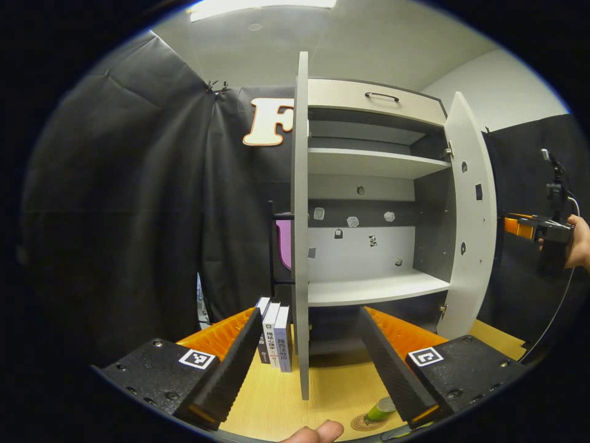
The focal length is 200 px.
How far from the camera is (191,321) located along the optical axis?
58.8 centimetres

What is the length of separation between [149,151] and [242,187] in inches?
16.83

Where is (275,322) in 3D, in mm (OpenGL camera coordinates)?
(-63, -331, -502)

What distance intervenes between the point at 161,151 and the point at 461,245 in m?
0.94

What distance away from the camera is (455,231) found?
0.44 metres

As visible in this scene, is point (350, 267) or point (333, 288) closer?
point (333, 288)

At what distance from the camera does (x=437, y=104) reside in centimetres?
42.0

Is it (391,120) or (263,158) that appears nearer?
(391,120)

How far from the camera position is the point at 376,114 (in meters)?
0.46

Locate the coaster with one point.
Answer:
[365, 423]

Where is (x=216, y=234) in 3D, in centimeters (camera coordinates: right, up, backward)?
(-32.5, -6.0, -75.9)

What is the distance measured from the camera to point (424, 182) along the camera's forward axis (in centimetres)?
61.6

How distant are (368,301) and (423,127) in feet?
2.11

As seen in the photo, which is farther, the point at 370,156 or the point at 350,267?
the point at 350,267

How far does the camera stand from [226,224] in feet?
2.56

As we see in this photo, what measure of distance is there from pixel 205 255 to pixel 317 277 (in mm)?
461

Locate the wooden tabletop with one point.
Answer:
[285, 406]

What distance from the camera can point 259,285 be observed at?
0.81 m

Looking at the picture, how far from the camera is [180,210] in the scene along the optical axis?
597 millimetres
